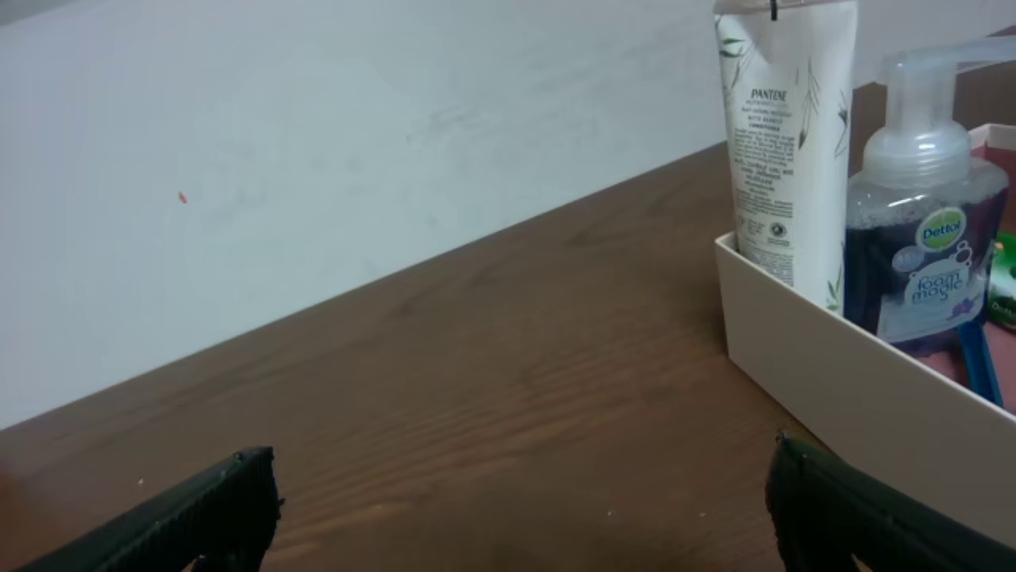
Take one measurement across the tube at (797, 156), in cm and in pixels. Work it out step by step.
Physical size: about 5.2 cm
Opposite edges: (731, 156), (848, 156)
Size in the image = 848 - 731 = 117 px
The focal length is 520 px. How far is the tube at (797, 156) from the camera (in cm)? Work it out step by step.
Distance from the camera = focal length * physical size / size in the image = 520 * 5.2 / 117 = 23.1 cm
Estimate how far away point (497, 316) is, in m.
0.475
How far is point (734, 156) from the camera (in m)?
0.261
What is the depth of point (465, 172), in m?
0.594
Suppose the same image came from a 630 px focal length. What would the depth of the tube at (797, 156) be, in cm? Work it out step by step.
Distance from the camera = focal length * physical size / size in the image = 630 * 5.2 / 117 = 28.0 cm
